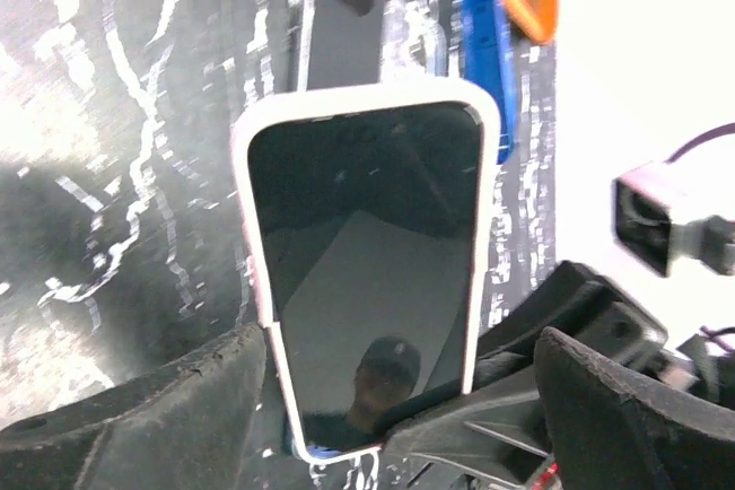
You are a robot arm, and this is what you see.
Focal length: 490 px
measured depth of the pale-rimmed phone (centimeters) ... 14
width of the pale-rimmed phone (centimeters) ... 8
